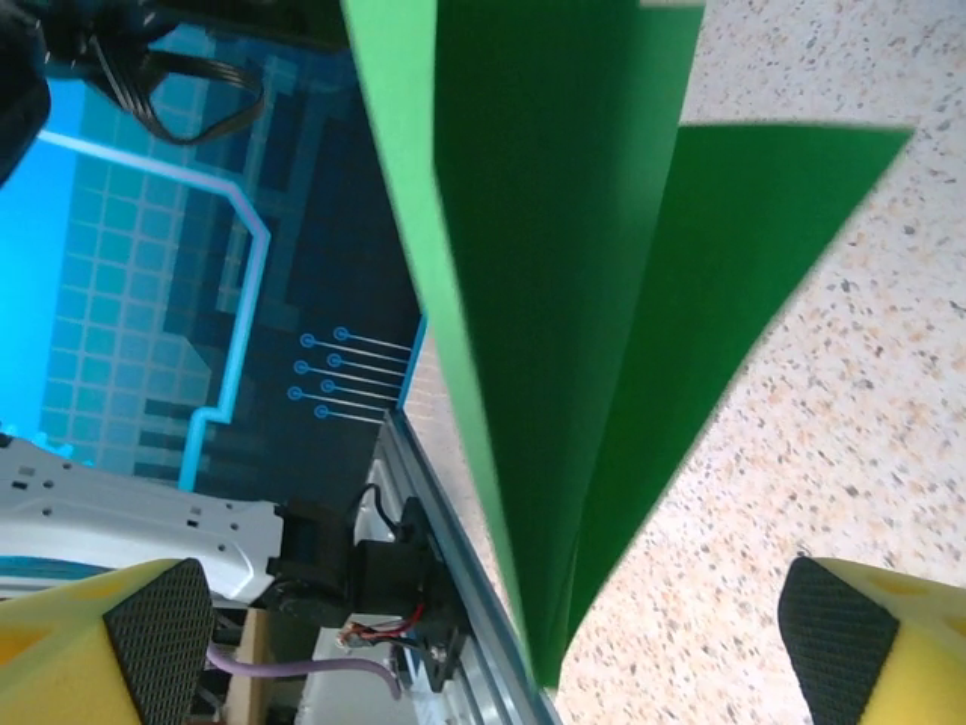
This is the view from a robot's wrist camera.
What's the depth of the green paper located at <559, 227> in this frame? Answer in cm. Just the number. 6.8
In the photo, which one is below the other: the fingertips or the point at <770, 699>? the point at <770, 699>
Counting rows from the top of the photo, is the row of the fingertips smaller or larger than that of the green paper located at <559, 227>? larger
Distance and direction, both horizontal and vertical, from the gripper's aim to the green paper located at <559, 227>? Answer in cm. right by 0.7 / up by 5.7
